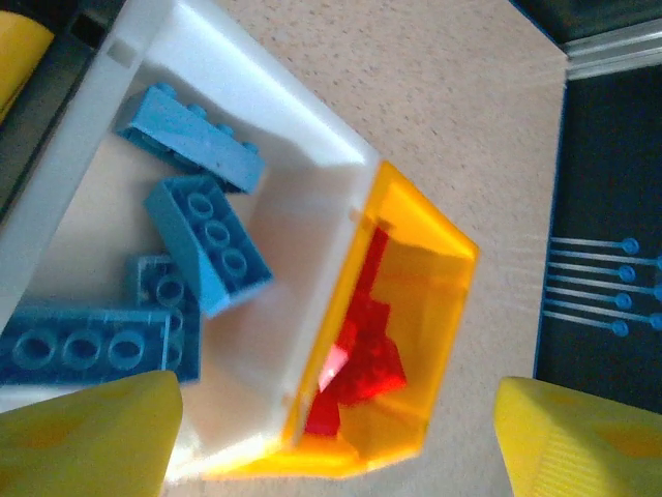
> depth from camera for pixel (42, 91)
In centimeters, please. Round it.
11 centimeters
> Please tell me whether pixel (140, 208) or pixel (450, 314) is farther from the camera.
Pixel (450, 314)
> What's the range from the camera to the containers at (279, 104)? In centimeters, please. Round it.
17 centimeters
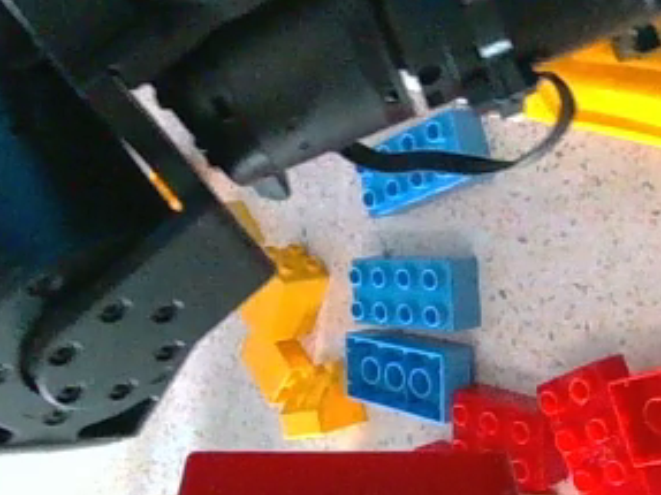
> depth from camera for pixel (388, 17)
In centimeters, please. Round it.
19 centimeters
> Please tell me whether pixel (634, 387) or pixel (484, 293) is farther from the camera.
Pixel (484, 293)
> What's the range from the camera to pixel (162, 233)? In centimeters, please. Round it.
18 centimeters
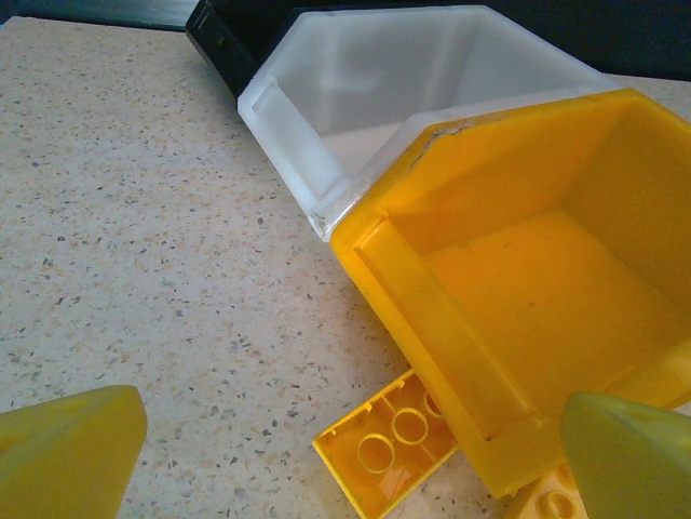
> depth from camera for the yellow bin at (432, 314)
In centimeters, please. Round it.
16 centimeters
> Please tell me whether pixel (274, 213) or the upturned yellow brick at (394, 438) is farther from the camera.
Pixel (274, 213)
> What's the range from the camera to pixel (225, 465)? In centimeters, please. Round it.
15 centimeters
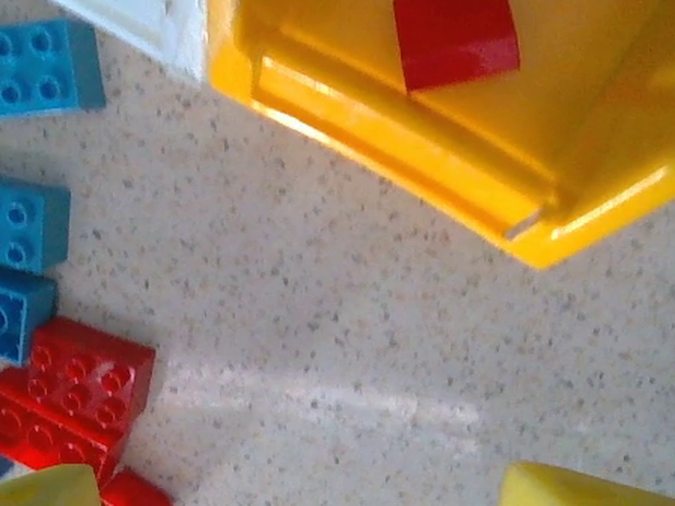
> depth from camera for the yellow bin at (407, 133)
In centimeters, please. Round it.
17 centimeters
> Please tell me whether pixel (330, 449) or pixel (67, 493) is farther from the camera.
Pixel (330, 449)
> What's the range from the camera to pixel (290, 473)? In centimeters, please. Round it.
25 centimeters
